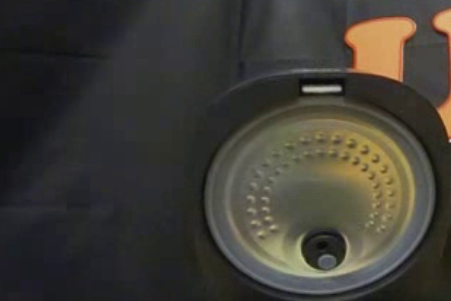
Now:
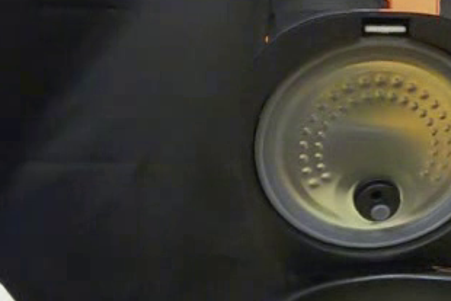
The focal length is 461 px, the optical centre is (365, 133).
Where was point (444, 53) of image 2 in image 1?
[380, 110]
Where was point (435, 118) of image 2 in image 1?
[377, 172]
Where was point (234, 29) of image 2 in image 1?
[205, 76]
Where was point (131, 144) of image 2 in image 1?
[104, 189]
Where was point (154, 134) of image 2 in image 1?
[127, 179]
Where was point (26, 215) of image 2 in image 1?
[3, 256]
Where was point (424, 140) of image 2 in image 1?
[367, 193]
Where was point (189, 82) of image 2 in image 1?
[160, 128]
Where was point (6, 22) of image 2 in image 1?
out of view
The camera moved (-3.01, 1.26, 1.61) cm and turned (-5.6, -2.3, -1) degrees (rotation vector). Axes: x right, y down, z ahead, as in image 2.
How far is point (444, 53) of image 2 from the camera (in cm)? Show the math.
Same point in image 1: (380, 110)
Lens distortion: too large to triangulate
Depth ≈ 31.5 cm
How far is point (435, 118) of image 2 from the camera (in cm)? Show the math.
Same point in image 1: (377, 172)
Lens distortion: too large to triangulate
Depth ≈ 34.8 cm
